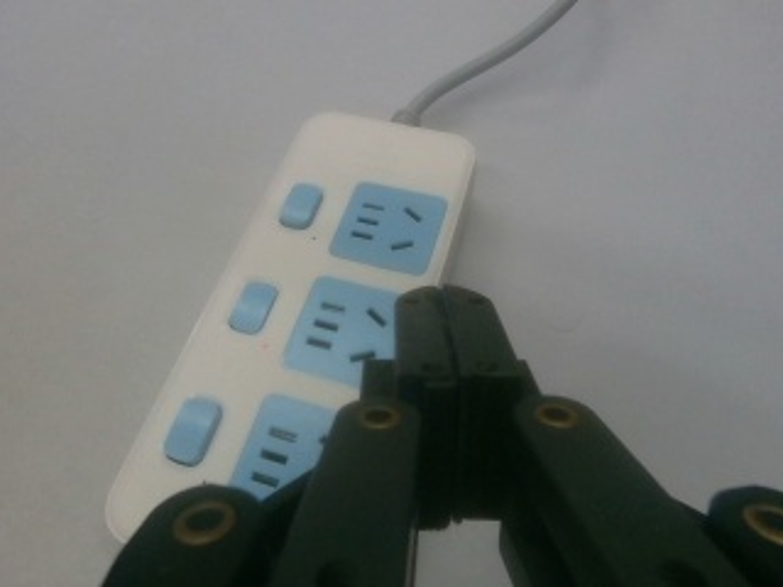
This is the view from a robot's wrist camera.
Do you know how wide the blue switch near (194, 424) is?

1.1 cm wide.

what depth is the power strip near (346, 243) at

It's about 18.1 cm away.

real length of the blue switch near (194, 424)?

Roughly 1.8 cm at its longest.

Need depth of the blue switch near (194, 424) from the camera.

The depth is 15.0 cm.

